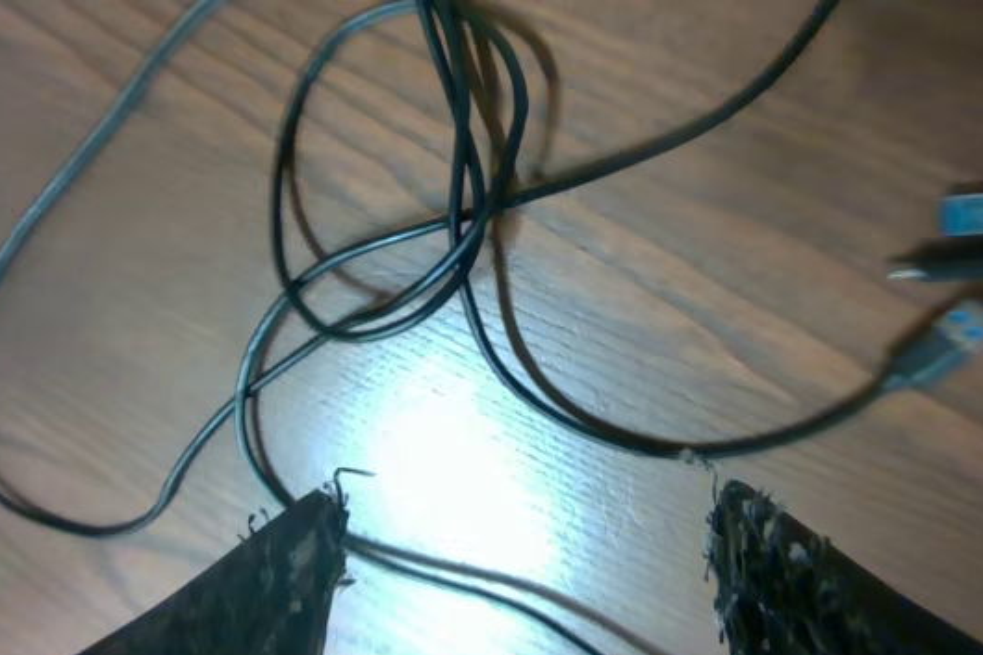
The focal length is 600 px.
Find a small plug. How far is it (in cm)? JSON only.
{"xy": [937, 349], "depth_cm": 19.3}
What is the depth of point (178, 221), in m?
0.256
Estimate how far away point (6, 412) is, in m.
0.306
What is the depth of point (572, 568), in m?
0.243
